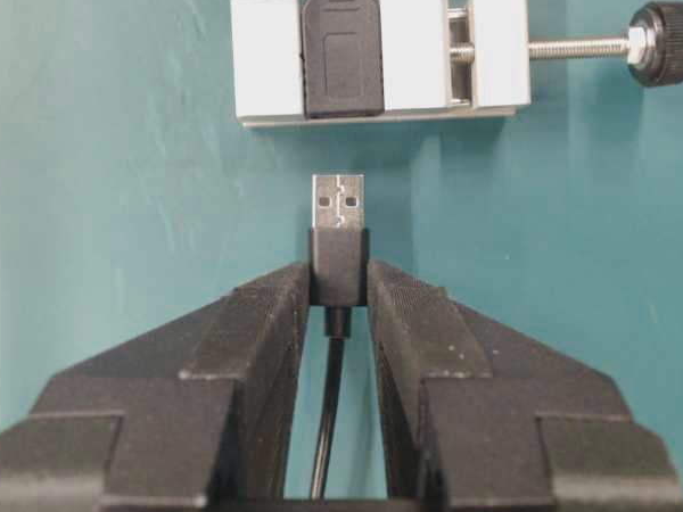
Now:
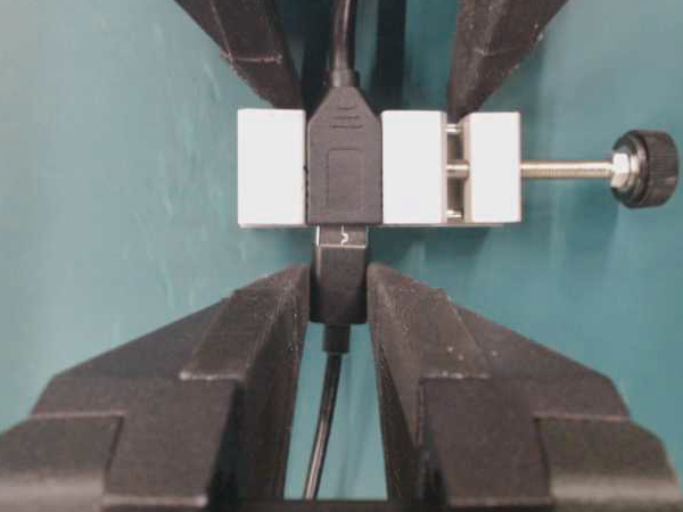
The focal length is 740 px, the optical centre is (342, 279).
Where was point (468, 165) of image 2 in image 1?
[473, 47]
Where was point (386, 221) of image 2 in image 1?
[387, 107]
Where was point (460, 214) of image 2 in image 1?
[468, 102]
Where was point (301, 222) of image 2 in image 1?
[299, 112]
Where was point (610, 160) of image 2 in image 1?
[626, 36]
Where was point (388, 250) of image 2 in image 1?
[400, 153]
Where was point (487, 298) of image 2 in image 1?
[507, 197]
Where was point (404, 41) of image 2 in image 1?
out of view
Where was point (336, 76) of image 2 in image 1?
out of view
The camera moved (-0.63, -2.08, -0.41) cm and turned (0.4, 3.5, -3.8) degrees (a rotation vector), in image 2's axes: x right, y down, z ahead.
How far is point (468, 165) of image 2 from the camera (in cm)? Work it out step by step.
In image 1: (473, 47)
Lens distortion: small
With the camera's turn undone = (473, 47) rotated by (-0.4, -3.5, 3.8) degrees = (441, 62)
Parallax in y = 62 - 165 = -103 px
Pixels from centre = 62 - 279 = -217 px
Depth = (focal length × move down - pixels from centre × move ahead) / parallax = (740 × (-2.08) - (-217) × (-0.41)) / (-103) = (-1539.2 - 88.97) / (-103) = -1628.17 / (-103) = 15.8 cm
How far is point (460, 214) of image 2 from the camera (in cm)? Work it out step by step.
In image 1: (468, 102)
Lens distortion: small
With the camera's turn undone = (468, 102) rotated by (-0.4, -3.5, 3.8) degrees = (433, 116)
Parallax in y = 116 - 214 = -98 px
Pixels from centre = 116 - 279 = -163 px
Depth = (focal length × move down - pixels from centre × move ahead) / parallax = (740 × (-2.08) - (-163) × (-0.41)) / (-98) = (-1539.2 - 66.83) / (-98) = -1606.03 / (-98) = 16.4 cm
